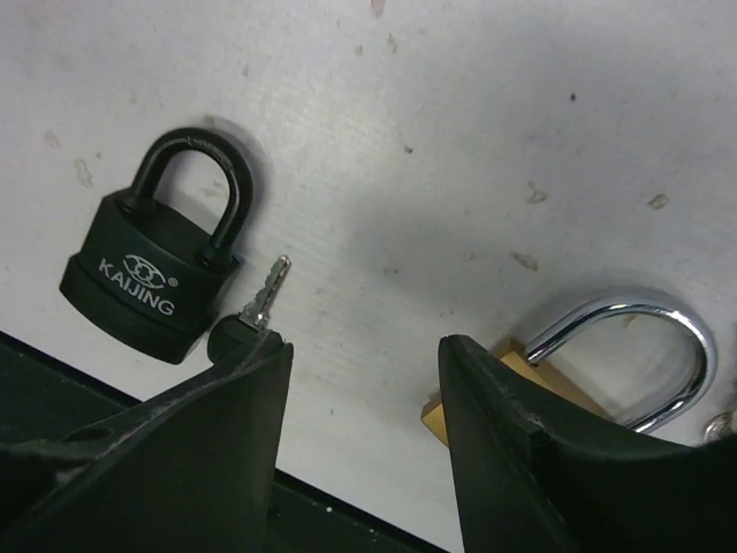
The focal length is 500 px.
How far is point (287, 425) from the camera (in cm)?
23.7
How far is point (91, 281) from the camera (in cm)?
18.6
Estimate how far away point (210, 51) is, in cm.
16.7
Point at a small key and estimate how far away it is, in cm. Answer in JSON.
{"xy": [237, 327], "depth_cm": 21.2}
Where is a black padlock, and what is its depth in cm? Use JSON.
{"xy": [150, 270], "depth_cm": 18.2}
